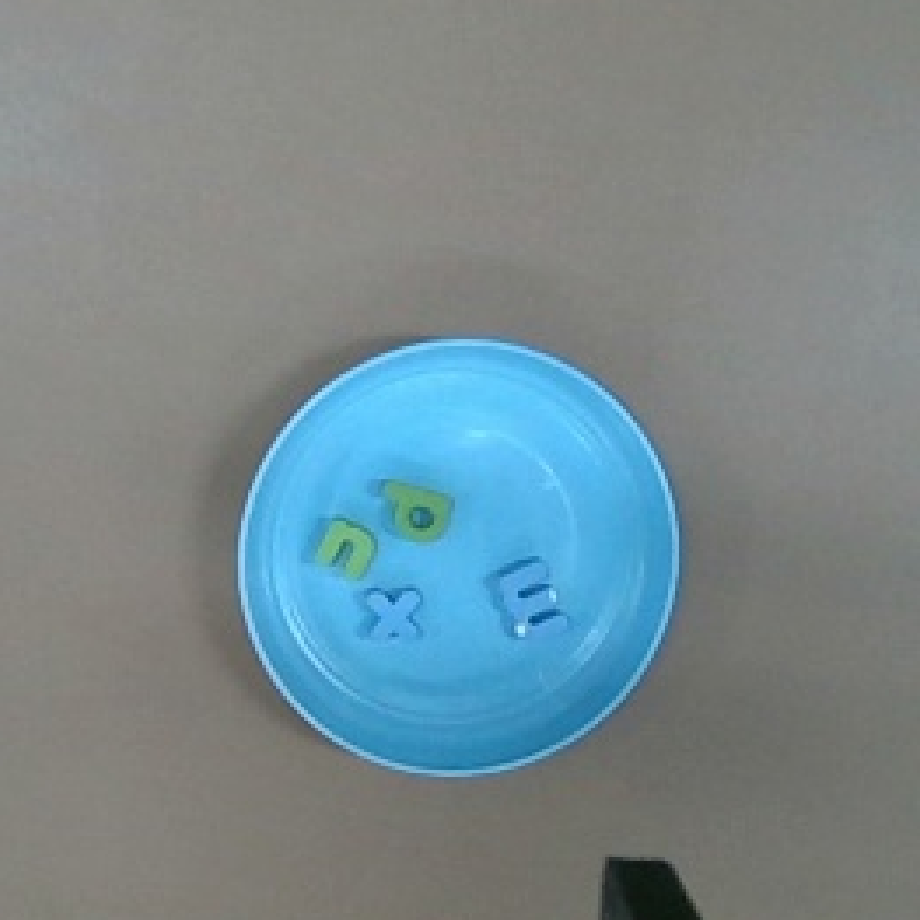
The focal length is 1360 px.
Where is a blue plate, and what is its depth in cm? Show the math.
Pixel: (460, 547)
Edge pixels: (239, 557), (676, 557)
Size in the image = 676 - 239 = 437 px
Real size: about 19.8 cm
Depth = focal length * real size / size in the image = 1360 * 19.8 / 437 = 61.6 cm
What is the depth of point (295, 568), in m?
0.624
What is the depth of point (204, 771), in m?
0.640
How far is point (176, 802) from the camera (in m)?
0.641
